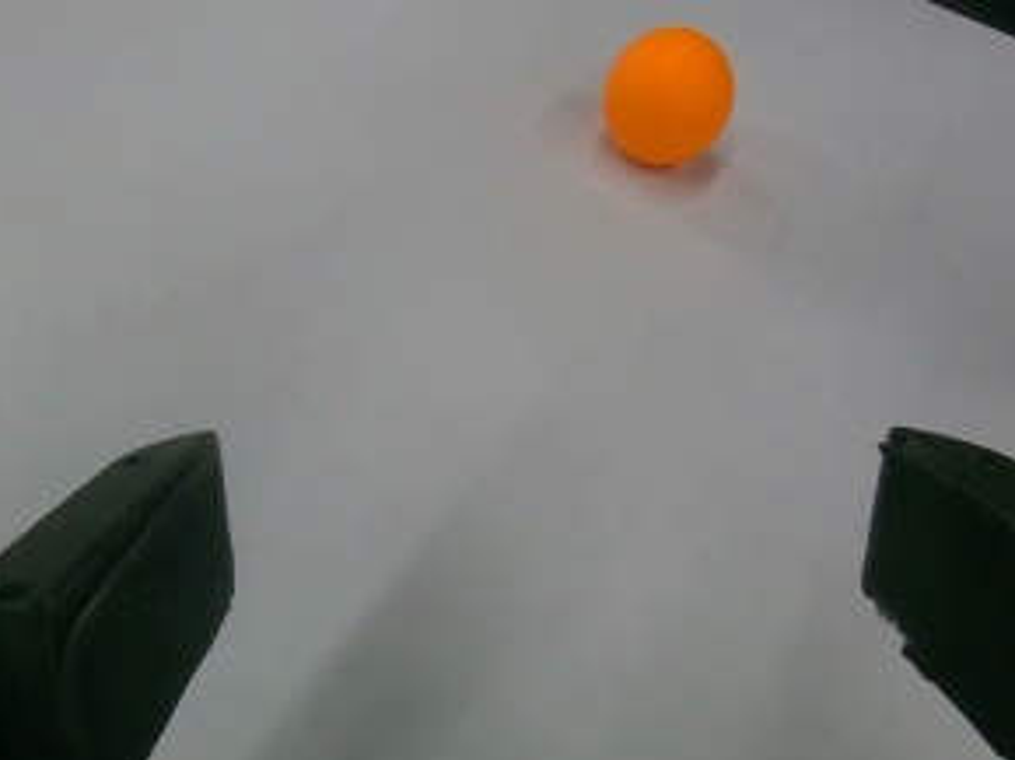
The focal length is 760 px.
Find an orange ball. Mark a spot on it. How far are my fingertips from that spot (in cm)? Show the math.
Where the fingertips would meet: at (537, 471), depth ≈ 11.4 cm
Orange ball: at (670, 78), depth ≈ 22.1 cm
Ahead = object depth − fingertip depth = 22.1 − 11.4 = 10.7 cm
Right of the fingertips ≈ 4.8 cm
Down from the fingertips ≈ -10.7 cm
Straight-line distance = √(ahead² + right² + down²) = √(10.7² + 4.8² + (-10.7)²) = 15.9 cm
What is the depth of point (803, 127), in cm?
27.2
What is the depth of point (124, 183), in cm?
21.2
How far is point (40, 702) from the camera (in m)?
0.062
